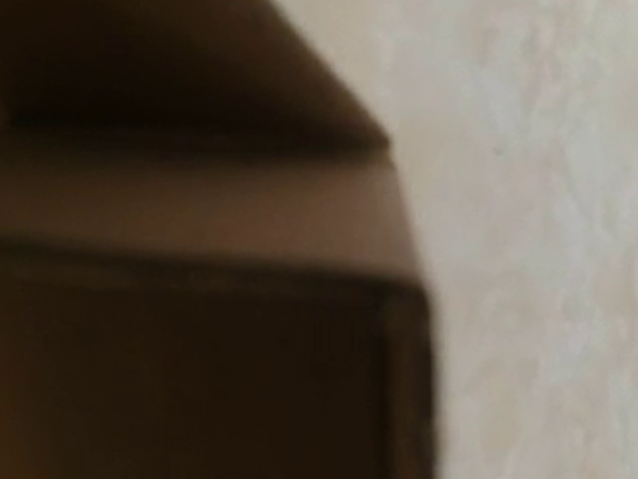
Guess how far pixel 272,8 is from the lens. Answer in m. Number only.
0.211
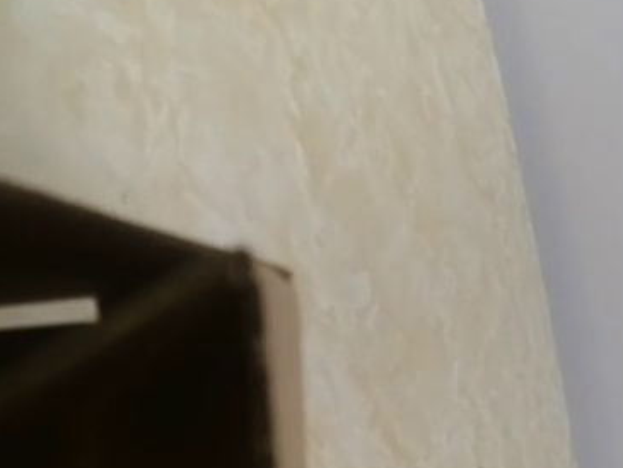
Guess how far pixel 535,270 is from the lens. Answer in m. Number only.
0.498
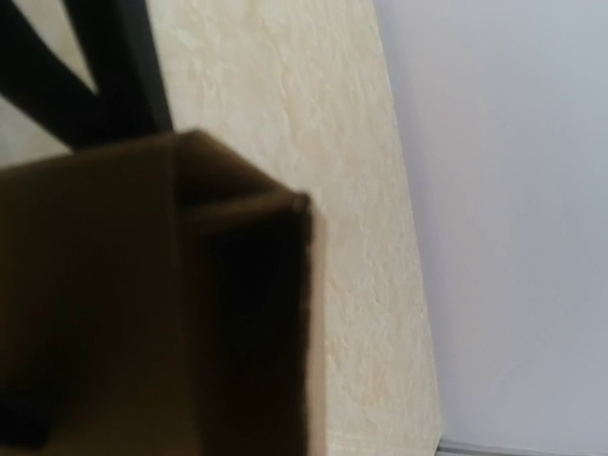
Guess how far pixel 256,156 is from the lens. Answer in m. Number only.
0.268
